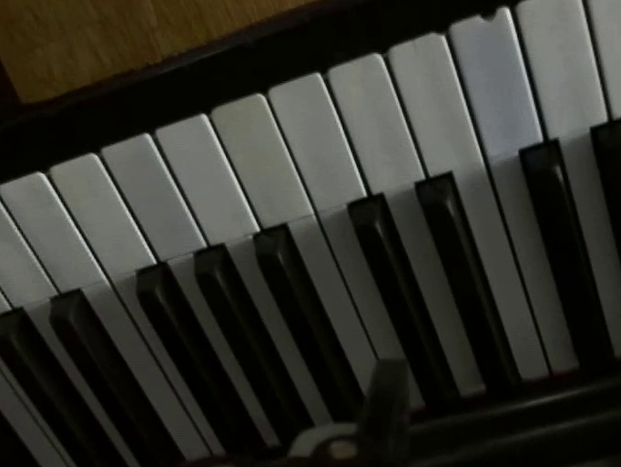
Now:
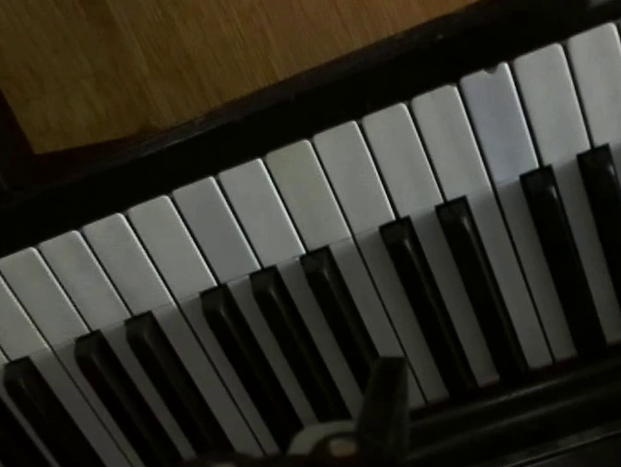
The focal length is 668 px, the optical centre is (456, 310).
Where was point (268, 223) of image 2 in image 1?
[214, 192]
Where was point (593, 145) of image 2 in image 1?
[611, 117]
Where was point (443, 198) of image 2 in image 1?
[425, 173]
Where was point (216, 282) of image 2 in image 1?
[155, 259]
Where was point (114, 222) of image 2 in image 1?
[34, 182]
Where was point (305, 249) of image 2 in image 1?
[259, 226]
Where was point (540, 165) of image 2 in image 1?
[544, 139]
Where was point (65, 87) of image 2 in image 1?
[69, 34]
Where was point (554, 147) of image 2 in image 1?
[563, 117]
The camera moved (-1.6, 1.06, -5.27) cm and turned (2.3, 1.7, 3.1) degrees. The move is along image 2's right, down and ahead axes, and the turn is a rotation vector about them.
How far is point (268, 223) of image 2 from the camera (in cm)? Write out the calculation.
In image 1: (214, 192)
Lens distortion: small
Corrected for the turn = (214, 192) rotated by (-2.3, -1.7, -3.1) degrees = (187, 232)
Shift in x = 187 - 268 = -81 px
Pixels from centre = 187 - 456 = -269 px
Depth = (focal length * move right - pixels from centre * move ahead) / shift = (668 * (-1.6) - (-269) * (-5.27)) / (-81) = (-1068.8 - 1417.63) / (-81) = -2486.43 / (-81) = 30.7 cm
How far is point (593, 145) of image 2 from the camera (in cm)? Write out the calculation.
In image 1: (611, 117)
Lens distortion: small
Corrected for the turn = (611, 117) rotated by (-2.3, -1.7, -3.1) degrees = (579, 139)
Shift in x = 579 - 593 = -14 px
Pixels from centre = 579 - 456 = 123 px
Depth = (focal length * move right - pixels from centre * move ahead) / shift = (668 * (-1.6) - 123 * (-5.27)) / (-14) = (-1068.8 - (-648.21)) / (-14) = -420.59 / (-14) = 30.0 cm
